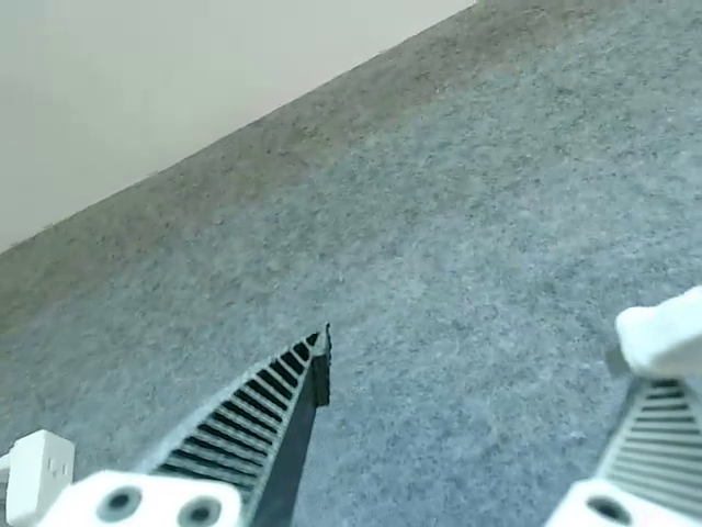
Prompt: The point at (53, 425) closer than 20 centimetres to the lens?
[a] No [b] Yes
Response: a

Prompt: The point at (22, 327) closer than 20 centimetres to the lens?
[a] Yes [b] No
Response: b

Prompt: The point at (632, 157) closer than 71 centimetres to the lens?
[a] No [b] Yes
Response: b

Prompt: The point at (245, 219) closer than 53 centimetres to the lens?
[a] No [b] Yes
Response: b

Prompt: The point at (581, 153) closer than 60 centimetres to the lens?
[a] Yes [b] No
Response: a

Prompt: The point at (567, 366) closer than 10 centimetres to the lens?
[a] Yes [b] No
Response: b

